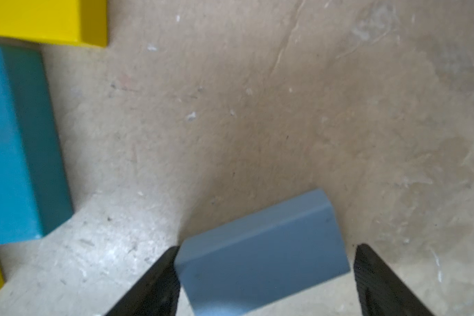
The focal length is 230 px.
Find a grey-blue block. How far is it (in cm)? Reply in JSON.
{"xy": [274, 252], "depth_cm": 8.5}
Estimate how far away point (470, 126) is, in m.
0.101
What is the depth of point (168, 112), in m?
0.089
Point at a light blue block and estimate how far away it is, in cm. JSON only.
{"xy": [2, 186], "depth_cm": 7.3}
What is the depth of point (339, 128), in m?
0.096
